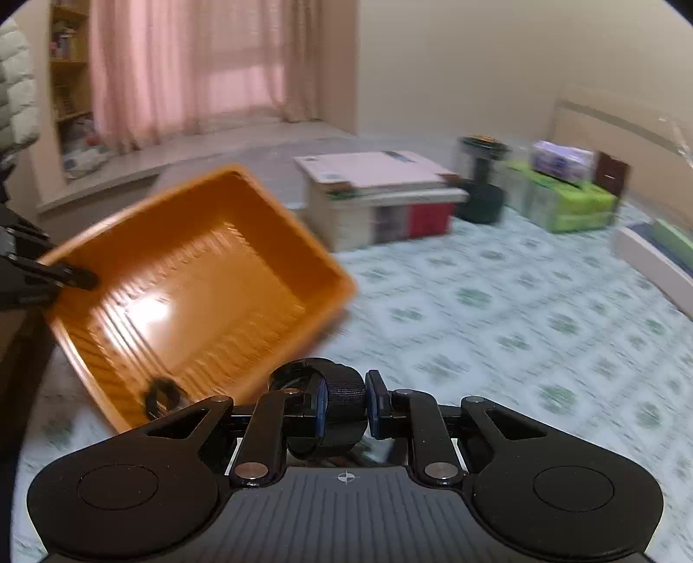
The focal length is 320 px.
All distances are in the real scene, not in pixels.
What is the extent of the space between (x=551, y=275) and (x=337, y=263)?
0.342 metres

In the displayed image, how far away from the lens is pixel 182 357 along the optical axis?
28.4cm

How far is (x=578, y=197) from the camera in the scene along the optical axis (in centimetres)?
52.9

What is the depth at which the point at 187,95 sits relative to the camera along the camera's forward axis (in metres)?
1.449

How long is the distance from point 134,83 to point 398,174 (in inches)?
73.03

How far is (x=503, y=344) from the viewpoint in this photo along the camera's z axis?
0.332 m

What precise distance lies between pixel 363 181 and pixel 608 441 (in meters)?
0.446

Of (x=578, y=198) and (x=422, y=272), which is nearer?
(x=422, y=272)

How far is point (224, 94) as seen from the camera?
1533 millimetres

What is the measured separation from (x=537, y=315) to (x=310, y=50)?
189.1cm

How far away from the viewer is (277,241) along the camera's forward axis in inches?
14.20

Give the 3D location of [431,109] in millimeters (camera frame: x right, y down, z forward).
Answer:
(378, -844, 1221)

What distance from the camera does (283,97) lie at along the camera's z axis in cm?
163.3

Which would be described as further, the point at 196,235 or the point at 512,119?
the point at 512,119

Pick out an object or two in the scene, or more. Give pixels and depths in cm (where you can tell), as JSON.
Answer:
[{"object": "black watch band", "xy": [341, 389]}, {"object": "tray", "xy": [195, 277], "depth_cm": 32.9}]

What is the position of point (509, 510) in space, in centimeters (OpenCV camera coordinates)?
(2.8, 3.6, 4.2)

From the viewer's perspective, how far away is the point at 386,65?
1066 mm

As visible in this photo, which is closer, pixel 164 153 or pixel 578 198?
pixel 578 198
